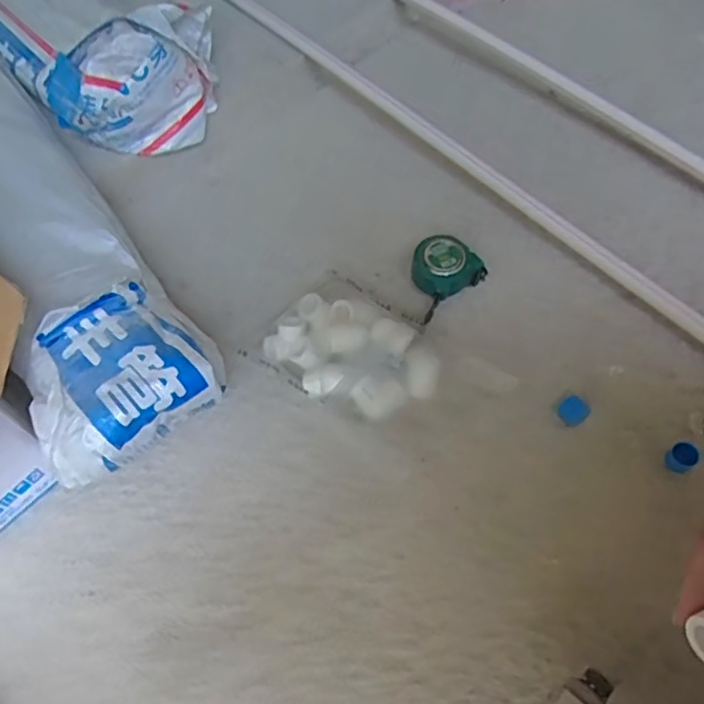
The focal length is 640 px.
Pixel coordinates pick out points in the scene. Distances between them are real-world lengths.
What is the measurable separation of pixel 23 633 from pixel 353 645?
0.290 metres

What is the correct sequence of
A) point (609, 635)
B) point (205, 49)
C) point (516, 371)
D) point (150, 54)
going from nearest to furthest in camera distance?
1. point (609, 635)
2. point (516, 371)
3. point (150, 54)
4. point (205, 49)

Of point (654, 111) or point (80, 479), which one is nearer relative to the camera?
point (80, 479)

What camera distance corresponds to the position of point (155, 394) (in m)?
0.535

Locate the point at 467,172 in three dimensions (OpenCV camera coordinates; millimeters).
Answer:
(134, -209, 748)

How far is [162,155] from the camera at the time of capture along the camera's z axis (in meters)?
0.817

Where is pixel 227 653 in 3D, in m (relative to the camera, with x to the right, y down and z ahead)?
(-0.103, 0.250, 0.531)

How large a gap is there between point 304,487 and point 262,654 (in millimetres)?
145

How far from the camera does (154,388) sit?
535 mm

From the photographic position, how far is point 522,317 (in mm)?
650

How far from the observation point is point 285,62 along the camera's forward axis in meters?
0.891

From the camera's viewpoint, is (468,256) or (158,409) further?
(468,256)

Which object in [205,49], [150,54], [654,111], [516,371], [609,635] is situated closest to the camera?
[609,635]

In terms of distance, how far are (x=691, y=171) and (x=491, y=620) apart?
52.4cm

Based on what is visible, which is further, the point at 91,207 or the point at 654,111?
the point at 654,111

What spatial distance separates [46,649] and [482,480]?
1.331 ft

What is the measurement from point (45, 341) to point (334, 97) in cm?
50.0

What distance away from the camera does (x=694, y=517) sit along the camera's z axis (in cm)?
54.6

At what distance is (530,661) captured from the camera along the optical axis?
1.650 feet

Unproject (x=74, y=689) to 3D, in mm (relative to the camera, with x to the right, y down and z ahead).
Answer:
(-231, 281, 534)

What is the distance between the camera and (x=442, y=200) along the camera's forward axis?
2.517ft

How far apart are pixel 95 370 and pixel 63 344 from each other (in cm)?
4.7

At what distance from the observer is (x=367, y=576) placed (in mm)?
556
